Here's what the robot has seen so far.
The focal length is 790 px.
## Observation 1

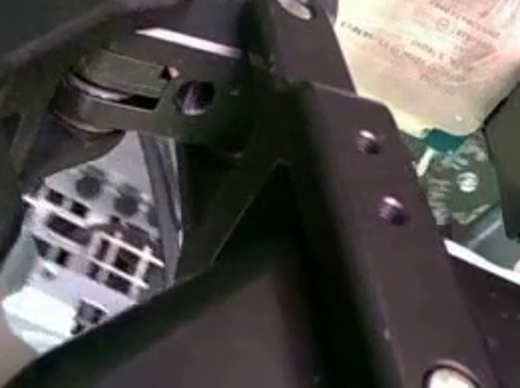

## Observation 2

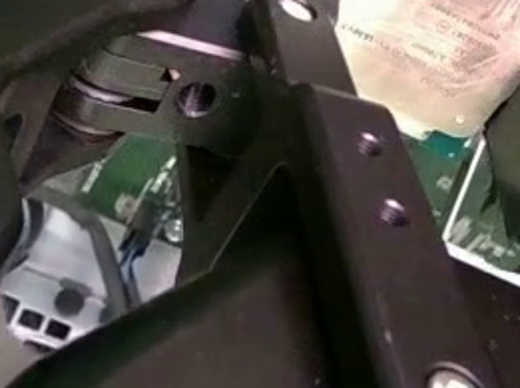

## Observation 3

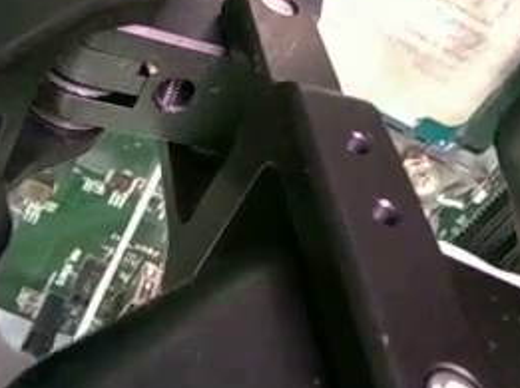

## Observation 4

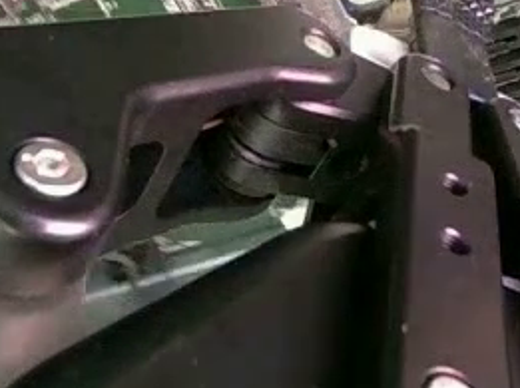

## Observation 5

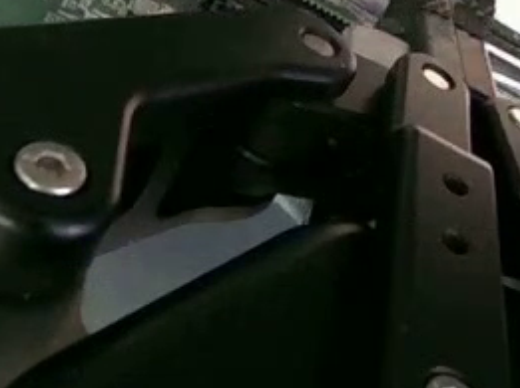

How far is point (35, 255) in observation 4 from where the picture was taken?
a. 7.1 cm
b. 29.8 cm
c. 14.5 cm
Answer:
a.
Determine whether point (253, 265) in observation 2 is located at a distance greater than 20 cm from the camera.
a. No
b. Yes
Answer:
a.
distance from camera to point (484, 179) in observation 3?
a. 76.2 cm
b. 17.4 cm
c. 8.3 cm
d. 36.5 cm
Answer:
b.
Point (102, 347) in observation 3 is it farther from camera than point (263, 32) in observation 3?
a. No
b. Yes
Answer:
a.
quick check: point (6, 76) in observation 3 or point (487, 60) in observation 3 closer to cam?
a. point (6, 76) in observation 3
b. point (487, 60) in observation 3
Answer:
a.
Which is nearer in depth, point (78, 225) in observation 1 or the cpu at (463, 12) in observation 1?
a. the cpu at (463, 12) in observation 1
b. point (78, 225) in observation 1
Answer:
a.
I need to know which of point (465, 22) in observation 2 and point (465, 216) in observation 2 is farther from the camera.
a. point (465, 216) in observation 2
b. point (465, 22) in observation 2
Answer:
a.
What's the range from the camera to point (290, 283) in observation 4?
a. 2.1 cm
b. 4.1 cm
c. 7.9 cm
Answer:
c.
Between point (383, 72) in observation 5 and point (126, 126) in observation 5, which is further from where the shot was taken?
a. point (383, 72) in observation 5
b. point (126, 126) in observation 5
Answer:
a.
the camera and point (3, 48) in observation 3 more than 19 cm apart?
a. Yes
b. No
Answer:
b.
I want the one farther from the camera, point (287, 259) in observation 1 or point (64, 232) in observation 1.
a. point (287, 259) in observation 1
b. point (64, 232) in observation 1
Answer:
b.
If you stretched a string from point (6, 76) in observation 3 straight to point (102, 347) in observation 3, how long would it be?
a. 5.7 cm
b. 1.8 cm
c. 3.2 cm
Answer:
c.
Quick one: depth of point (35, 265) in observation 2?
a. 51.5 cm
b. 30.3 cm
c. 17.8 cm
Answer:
b.
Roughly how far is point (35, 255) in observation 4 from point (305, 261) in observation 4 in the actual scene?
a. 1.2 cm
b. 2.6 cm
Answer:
b.
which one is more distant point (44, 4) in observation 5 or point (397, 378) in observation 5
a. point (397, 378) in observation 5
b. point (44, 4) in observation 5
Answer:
b.
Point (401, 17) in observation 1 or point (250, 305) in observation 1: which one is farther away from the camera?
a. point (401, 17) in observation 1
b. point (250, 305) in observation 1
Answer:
a.
